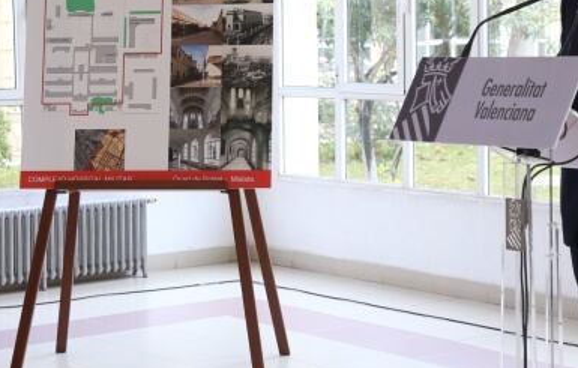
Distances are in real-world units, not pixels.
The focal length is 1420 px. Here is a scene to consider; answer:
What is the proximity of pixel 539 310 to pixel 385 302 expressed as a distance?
878 millimetres

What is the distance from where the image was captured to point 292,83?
358 inches

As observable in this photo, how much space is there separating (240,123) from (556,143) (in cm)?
295

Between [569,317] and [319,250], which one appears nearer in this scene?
[569,317]

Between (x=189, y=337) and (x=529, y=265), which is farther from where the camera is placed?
(x=189, y=337)

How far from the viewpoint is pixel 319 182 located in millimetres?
8837

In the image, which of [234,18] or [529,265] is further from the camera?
[234,18]

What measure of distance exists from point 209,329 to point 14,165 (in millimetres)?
2129

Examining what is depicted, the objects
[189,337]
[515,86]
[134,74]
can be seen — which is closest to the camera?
[515,86]

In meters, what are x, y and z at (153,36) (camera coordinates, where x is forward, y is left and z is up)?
(5.82, 0.56, 0.61)

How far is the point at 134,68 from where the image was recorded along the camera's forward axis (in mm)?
5812

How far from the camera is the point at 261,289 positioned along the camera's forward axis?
8122 mm

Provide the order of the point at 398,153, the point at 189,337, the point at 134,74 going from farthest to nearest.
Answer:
the point at 398,153, the point at 189,337, the point at 134,74

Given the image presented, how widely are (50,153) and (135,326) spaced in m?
1.57

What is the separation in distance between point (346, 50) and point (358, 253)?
1232 mm

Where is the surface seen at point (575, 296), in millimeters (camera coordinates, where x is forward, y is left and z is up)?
(7268, -1450, -569)

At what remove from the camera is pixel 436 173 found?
8094mm

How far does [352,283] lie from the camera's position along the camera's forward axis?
27.6 ft

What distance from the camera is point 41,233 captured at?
582cm

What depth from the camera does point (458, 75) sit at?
10.9 feet

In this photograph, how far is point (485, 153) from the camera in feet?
25.5

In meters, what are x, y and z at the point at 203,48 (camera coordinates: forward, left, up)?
(5.84, 0.35, 0.56)

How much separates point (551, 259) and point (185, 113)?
2.71 metres
